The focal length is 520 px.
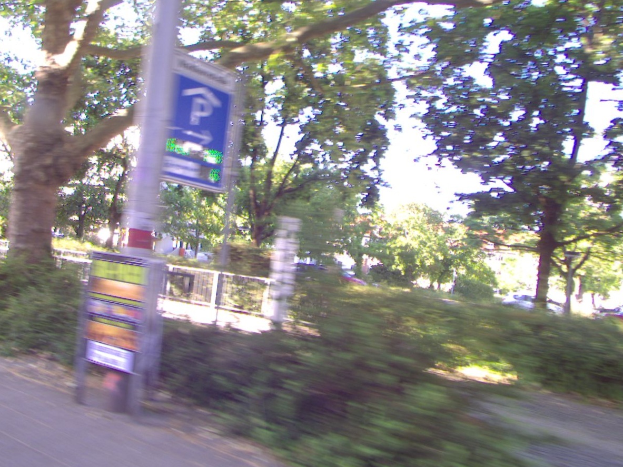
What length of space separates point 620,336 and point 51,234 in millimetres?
9270

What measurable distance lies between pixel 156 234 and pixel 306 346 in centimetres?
156

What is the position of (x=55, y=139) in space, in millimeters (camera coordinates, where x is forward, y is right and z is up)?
(7243, -3663, 1293)

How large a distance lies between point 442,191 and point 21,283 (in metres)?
11.4

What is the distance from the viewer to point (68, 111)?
828cm

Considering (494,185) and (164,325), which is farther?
(494,185)

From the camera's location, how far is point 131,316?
3.92m

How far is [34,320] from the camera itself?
18.9 feet

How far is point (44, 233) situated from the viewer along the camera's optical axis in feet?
23.5

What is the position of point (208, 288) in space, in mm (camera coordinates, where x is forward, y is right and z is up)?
(13467, -2726, -1386)

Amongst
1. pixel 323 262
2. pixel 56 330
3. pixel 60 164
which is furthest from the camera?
pixel 60 164

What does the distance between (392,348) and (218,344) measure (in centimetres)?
177

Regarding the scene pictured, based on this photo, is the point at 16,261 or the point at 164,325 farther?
the point at 16,261

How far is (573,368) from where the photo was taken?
8158mm

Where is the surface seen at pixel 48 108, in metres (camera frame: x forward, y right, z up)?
(7.15, -3.72, 1.70)

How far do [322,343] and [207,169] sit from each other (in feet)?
11.2

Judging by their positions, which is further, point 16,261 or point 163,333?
point 16,261

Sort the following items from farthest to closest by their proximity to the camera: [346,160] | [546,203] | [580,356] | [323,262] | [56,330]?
[546,203], [346,160], [580,356], [56,330], [323,262]

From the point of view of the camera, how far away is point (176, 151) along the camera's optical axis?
6.41 meters

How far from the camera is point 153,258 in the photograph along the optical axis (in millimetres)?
4256

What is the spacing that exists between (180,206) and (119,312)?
42007 mm

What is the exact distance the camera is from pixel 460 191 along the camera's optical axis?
14.9 m

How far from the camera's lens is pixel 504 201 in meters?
14.7
